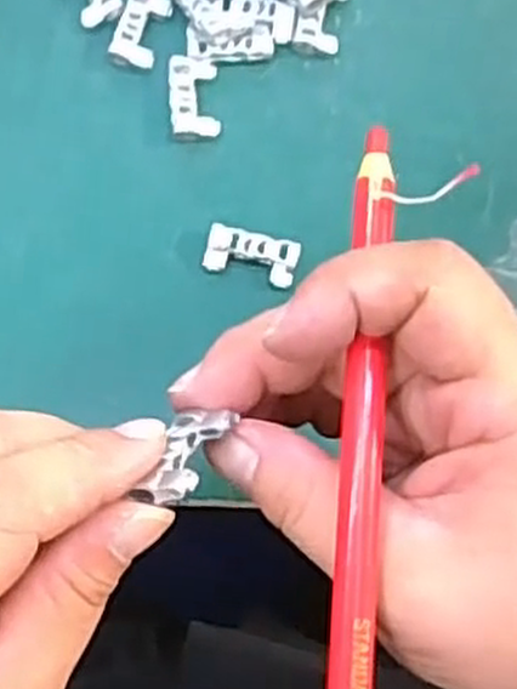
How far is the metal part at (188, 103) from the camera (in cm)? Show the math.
Endpoints: (188, 55), (194, 140)
Physical span ≈ 3.0 cm
Span in the image = √((194 − 188)² + (140 − 55)²) = 85 px
Focal length ≈ 950 px
Distance = focal length × physical span / span in the image = 950 × 3.0 / 85 = 33.5 cm
